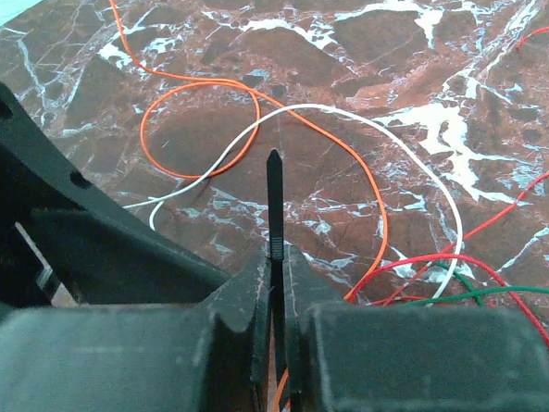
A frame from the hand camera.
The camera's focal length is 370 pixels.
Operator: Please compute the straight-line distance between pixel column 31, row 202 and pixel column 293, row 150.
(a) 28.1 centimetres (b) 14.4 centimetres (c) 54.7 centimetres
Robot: b
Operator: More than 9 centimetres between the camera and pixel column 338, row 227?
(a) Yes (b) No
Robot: a
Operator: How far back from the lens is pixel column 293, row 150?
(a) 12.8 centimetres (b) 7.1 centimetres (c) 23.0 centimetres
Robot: c
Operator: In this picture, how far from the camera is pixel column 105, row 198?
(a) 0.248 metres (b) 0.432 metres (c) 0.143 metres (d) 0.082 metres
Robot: c
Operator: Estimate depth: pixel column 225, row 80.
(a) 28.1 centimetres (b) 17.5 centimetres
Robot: a
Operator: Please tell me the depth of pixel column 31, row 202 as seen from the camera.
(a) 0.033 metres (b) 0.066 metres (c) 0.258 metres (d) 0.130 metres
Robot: d
